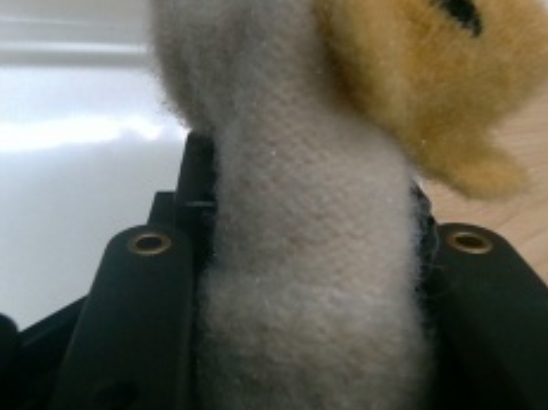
[request] What is the Euclidean distance between the point near x=338, y=107 and the point at x=15, y=103 (centimeters)? A rough figure will do.
[reply] 21 cm
[request] What's the depth to the point at x=55, y=276 (centimeters)? A rough figure will do.
[reply] 22 cm
[request] Estimate the true distance between the point at x=304, y=133 and the point at x=219, y=268. Give it in centimeters. A rough figure will do.
[reply] 2 cm
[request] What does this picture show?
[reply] It shows a close-up of a fuzzy, greyish-beige fabric item with a yellow fuzzy part, held between the black fingers of a gripper.
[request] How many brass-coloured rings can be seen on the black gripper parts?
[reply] Two rings.
[request] So how far away from us is the point near x=338, y=107 in this picture (centimeters)? A rough figure will do.
[reply] 7 cm
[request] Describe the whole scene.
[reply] A soft, fuzzy item in greyish beige runs up the middle of the view between two black gripper parts, with a yellow fuzzy piece bearing a dark mark at the upper right. Behind it there is a shiny white surface on the left and a light wood-like surface on the right.
